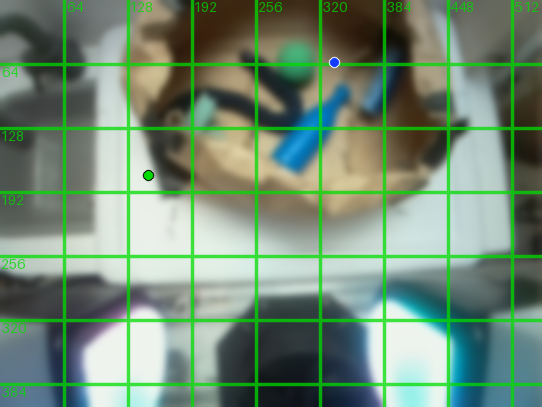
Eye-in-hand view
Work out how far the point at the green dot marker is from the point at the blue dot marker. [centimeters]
About 23.4 cm.
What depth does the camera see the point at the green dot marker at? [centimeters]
About 29.8 cm.
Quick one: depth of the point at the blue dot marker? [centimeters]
About 29.4 cm.
